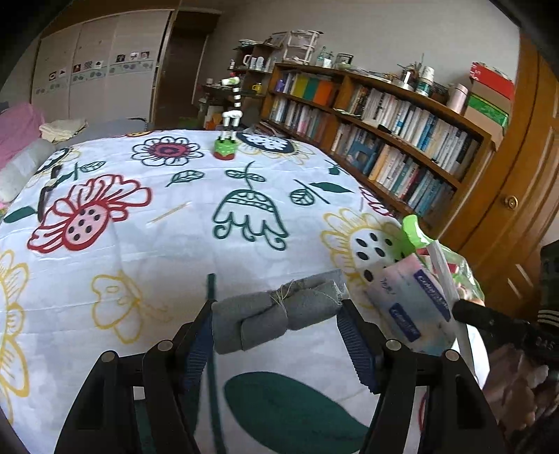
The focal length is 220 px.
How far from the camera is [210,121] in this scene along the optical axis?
2324 millimetres

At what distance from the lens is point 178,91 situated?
3.37 meters

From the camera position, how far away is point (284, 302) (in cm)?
11.5

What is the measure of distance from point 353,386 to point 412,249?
0.700ft

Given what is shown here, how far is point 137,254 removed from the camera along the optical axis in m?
0.18

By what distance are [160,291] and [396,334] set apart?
0.25 m

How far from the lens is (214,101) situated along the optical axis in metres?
2.22

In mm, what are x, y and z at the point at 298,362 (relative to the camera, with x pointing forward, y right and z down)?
(163, 14, 98)

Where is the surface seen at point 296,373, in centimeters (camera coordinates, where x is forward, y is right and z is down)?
(15.5, 1.2, 10.4)

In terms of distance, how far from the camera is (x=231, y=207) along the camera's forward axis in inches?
11.02

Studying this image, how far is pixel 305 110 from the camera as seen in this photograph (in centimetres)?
127.6

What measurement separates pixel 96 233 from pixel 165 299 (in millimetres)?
127

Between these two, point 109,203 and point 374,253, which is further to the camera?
point 374,253

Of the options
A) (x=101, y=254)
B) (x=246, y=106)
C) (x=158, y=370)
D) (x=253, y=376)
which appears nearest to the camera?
(x=158, y=370)

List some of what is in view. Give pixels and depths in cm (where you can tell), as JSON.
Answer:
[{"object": "flowered bedspread", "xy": [175, 244], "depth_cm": 20.9}, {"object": "wristwatch", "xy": [47, 189]}, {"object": "grey cloth roll", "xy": [276, 320], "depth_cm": 10.8}, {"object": "bookshelf", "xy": [402, 140], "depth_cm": 82.0}]

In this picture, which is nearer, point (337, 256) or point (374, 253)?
point (337, 256)

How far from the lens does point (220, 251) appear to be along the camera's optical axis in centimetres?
22.1

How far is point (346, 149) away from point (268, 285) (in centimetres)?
113.7
